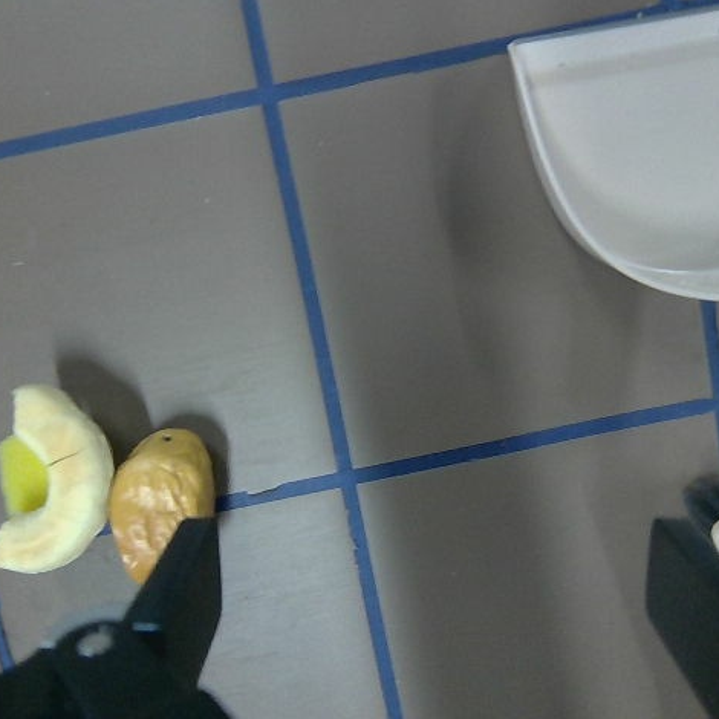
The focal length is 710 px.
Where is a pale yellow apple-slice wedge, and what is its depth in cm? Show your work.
Pixel: (42, 539)
Endpoints: (43, 570), (68, 396)
Size in pixels = √((68 − 43)² + (570 − 396)²) = 176 px
True size ≈ 9.5 cm
Depth = focal length × true size ÷ size in pixels = 710 × 9.5 ÷ 176 = 38.3 cm
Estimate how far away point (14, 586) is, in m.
0.440
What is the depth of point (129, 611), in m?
0.105
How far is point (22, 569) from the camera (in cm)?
38.5
